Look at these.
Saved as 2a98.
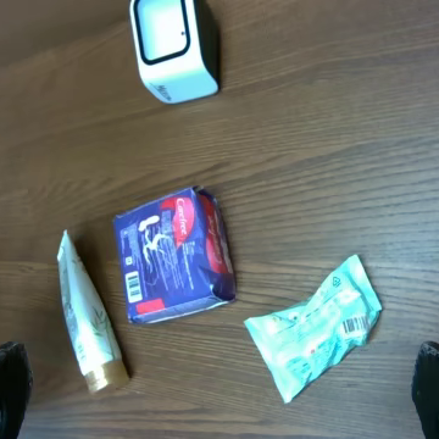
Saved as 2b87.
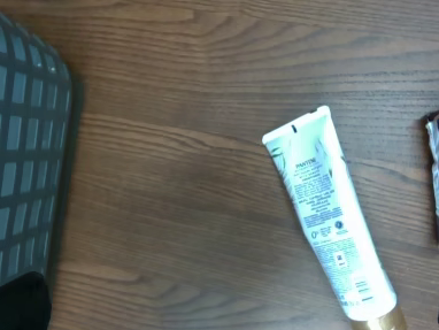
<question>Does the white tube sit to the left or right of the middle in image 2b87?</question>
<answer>right</answer>
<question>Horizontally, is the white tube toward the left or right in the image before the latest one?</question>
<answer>left</answer>
